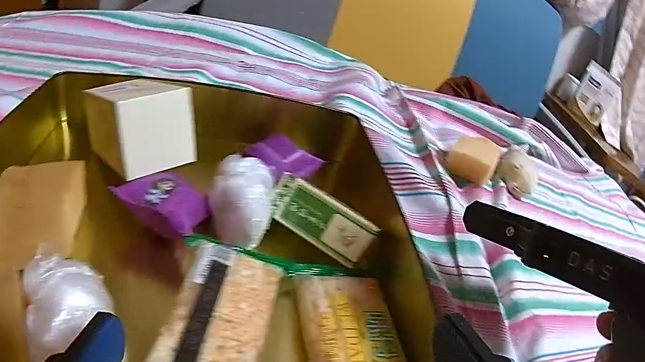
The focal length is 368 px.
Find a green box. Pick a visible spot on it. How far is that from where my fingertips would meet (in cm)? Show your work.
Where the fingertips would meet: pixel (276, 300), depth ≈ 13.1 cm
Green box: pixel (324, 220), depth ≈ 23.0 cm
Ahead = object depth − fingertip depth = 23.0 − 13.1 = 9.9 cm
Right of the fingertips ≈ 3.0 cm
Down from the fingertips ≈ -2.5 cm
Distance = √(ahead² + right² + down²) = √(9.9² + 3.0² + (-2.5)²) = 10.6 cm
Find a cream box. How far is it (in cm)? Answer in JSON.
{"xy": [141, 129], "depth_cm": 21.1}
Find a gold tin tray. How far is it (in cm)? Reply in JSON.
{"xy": [66, 123], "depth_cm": 29.3}
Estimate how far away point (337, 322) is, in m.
0.184
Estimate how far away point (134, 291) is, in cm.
19.4
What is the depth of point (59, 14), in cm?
47.1
